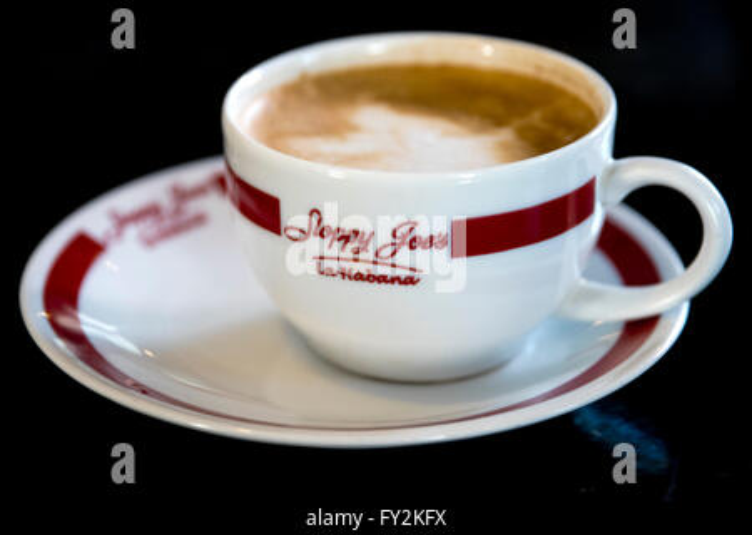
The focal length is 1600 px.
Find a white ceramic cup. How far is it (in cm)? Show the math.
Position in the image: (443, 224)
Opposite edges: (238, 219), (729, 234)
Size in pixels = √((729 − 238)² + (234 − 219)²) = 491 px
True size ≈ 10.5 cm
Distance from the camera = focal length × true size / size in pixels = 1600 × 10.5 / 491 = 34.2 cm
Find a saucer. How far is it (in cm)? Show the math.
Position in the image: (251, 368)
Opposite edges: (20, 298), (652, 363)
Size in pixels = √((652 − 20)² + (363 − 298)²) = 635 px
True size ≈ 14.7 cm
Distance from the camera = focal length × true size / size in pixels = 1600 × 14.7 / 635 = 37.0 cm
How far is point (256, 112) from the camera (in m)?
0.381
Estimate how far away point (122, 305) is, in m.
0.386
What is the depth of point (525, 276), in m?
0.341
